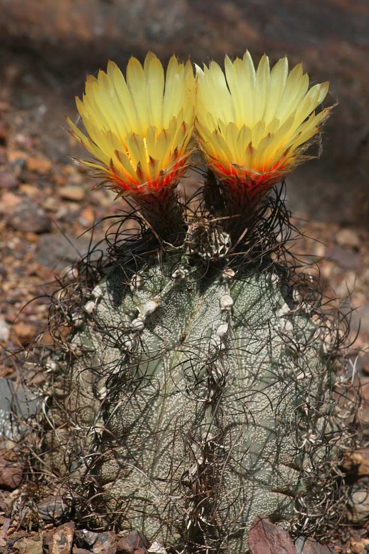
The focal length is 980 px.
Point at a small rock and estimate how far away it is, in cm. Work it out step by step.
Position in the image: (60, 250)
Edges: (36, 252), (97, 253)
Size in pixels = √((97 - 36)² + (253 - 252)²) = 61 px
Actual size ≈ 3.9 cm
Depth = focal length × actual size / size in pixels = 980 × 3.9 / 61 = 62.7 cm
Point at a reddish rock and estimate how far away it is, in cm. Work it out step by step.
Position in the image: (30, 218)
Edges: (12, 212), (51, 225)
Size in pixels = √((51 - 12)² + (225 - 212)²) = 41 px
Actual size ≈ 2.7 cm
Depth = focal length × actual size / size in pixels = 980 × 2.7 / 41 = 64.5 cm
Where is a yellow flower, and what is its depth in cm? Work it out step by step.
Position in the image: (255, 120)
Edges: (233, 181), (283, 57)
Size in pixels = √((283 - 233)² + (181 - 57)²) = 134 px
Actual size ≈ 5.7 cm
Depth = focal length × actual size / size in pixels = 980 × 5.7 / 134 = 41.7 cm
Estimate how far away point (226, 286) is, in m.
0.439
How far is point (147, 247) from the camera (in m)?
0.449
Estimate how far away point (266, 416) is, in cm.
43.7
